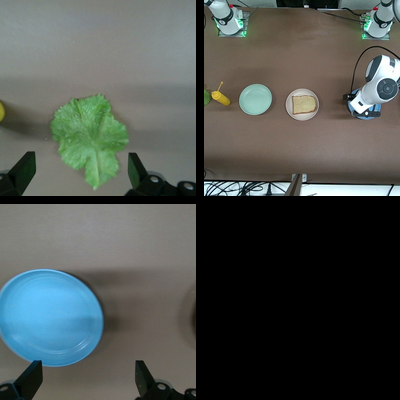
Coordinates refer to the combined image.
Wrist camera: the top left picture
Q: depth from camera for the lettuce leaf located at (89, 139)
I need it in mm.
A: Around 253 mm.
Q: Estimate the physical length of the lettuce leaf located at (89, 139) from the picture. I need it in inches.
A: around 6.0 in
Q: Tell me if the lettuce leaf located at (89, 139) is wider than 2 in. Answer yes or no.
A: Yes.
